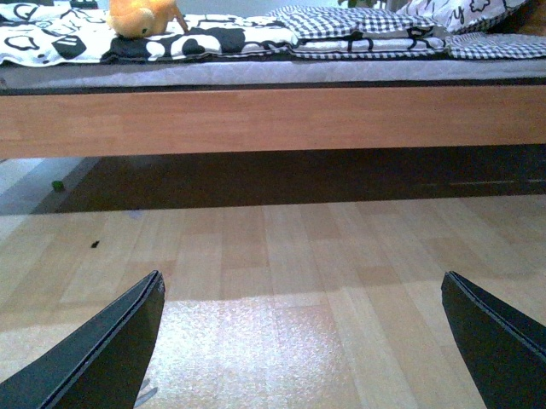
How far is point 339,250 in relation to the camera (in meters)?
1.00

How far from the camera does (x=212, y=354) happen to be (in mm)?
703

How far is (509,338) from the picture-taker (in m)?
0.08

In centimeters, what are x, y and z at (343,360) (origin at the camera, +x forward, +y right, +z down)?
(68.9, 14.3, 31.0)

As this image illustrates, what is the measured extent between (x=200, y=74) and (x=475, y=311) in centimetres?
90.1

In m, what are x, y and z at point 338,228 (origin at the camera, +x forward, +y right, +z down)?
(1.094, 0.208, 0.066)

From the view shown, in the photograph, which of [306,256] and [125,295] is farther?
[306,256]

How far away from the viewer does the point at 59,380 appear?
6.3 cm

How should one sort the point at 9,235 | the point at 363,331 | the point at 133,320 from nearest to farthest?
the point at 133,320, the point at 363,331, the point at 9,235

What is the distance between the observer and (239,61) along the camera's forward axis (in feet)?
2.86

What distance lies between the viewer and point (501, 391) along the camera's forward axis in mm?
80

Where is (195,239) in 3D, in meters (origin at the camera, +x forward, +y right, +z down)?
(1.044, -0.238, 0.097)

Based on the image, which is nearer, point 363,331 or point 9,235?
point 363,331

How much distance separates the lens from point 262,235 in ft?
3.49

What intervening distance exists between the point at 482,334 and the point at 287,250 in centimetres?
92.3

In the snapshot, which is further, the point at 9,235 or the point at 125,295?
the point at 9,235

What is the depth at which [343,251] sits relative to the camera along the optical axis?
996 mm

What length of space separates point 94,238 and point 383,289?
2.827 feet

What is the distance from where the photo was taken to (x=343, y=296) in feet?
2.78

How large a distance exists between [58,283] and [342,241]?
31.26 inches

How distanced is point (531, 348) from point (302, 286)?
828mm

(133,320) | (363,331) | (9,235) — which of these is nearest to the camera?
(133,320)

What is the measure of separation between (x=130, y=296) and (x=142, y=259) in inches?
37.08
